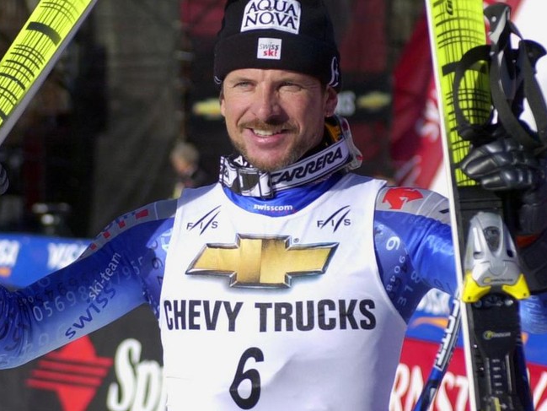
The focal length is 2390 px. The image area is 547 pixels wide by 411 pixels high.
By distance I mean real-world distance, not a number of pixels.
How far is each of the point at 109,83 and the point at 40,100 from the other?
5.11 ft

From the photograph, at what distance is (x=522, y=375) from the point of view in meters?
5.09

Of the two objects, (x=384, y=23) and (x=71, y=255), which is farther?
(x=384, y=23)

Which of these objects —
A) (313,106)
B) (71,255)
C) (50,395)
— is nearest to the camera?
(313,106)

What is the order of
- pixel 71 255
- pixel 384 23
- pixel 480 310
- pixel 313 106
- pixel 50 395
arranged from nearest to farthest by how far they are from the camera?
1. pixel 480 310
2. pixel 313 106
3. pixel 50 395
4. pixel 71 255
5. pixel 384 23

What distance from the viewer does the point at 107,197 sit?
25.8m

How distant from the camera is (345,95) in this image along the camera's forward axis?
21481 millimetres

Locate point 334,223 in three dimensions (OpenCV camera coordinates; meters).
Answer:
(0.15, 0.04, 5.97)

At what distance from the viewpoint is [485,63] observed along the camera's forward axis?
5336 mm

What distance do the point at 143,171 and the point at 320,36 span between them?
19.3 metres

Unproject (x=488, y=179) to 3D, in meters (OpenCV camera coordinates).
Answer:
(0.43, -0.05, 4.77)

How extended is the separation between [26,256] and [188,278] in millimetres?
8886

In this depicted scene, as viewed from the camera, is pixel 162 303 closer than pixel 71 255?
Yes

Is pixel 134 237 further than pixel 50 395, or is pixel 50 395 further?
pixel 50 395

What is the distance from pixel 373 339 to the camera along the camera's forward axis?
5742 mm

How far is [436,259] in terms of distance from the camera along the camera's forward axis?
5.67 metres

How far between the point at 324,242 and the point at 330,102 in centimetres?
47

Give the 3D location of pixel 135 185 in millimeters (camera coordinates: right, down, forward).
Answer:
(-1470, -215, 25419)

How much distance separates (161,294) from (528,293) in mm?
1500

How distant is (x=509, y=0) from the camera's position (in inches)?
633

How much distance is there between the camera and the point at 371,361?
573 centimetres

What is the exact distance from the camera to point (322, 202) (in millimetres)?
6077

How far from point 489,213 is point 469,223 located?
11 centimetres
